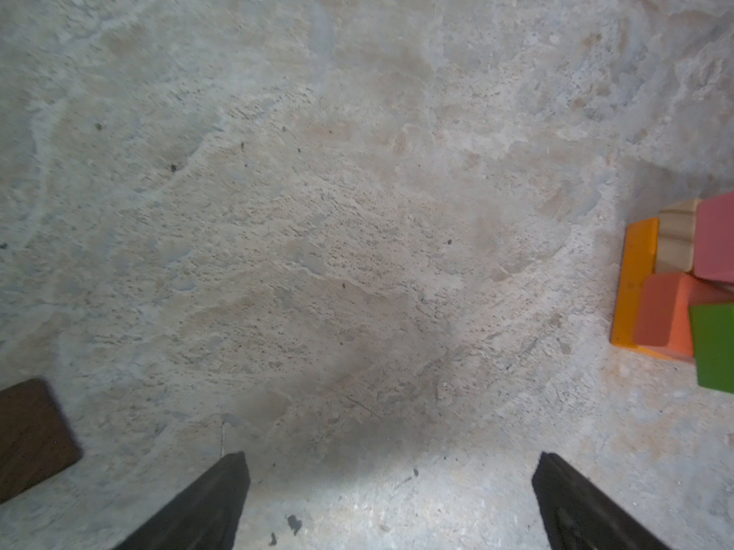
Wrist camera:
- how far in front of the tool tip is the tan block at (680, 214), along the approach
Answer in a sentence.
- The tan block at (680, 214) is 7.0 centimeters ahead.
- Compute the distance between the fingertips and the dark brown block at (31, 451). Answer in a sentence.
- The dark brown block at (31, 451) is 11.4 centimeters away.
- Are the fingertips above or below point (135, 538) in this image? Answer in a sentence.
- In the image, the fingertips are above point (135, 538).
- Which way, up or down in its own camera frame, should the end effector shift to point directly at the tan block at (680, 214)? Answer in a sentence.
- Camera frame says up.
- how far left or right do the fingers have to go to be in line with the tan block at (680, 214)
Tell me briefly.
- Maybe 12.6 centimeters to the right.
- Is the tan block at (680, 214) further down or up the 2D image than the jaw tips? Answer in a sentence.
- In the 2D image, the tan block at (680, 214) appears further up.
